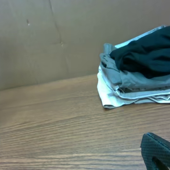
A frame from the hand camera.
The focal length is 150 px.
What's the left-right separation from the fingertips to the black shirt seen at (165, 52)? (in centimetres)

right 24.1 centimetres

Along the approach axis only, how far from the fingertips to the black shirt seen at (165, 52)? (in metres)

approximately 0.314 metres

